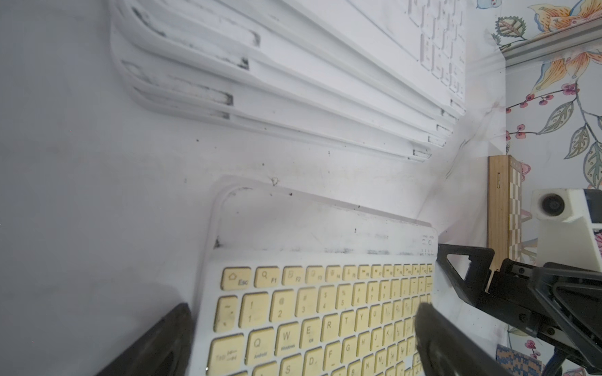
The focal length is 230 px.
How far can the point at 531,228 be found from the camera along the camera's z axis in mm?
526

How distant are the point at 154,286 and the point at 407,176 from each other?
0.208 m

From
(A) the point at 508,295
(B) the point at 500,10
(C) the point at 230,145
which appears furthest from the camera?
(B) the point at 500,10

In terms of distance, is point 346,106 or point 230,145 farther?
point 346,106

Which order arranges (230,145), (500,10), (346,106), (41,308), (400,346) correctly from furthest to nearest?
1. (500,10)
2. (400,346)
3. (346,106)
4. (230,145)
5. (41,308)

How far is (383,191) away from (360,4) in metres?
0.124

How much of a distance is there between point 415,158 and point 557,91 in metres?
0.576

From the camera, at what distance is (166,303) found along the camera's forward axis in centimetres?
9.3

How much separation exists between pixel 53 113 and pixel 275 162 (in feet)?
0.273

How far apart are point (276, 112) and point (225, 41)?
0.124ft

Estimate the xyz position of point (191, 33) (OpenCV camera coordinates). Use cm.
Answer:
(-3.6, -4.8, 7.6)

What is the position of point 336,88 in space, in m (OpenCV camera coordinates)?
(0.018, -0.048, 0.116)

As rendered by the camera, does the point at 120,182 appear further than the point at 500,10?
No

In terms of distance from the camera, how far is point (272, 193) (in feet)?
0.394

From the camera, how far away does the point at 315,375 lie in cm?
13.1

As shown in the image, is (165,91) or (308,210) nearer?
(165,91)

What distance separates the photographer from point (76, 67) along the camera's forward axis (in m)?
0.076

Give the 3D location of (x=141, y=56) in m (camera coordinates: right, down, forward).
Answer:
(-0.053, -0.041, 0.077)

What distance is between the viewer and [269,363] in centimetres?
11.3

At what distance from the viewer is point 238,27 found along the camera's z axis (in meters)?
0.081

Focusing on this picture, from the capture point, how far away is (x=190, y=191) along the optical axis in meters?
0.099

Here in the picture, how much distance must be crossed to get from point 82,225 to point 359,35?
0.133 metres

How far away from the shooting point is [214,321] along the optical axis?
9.9 cm
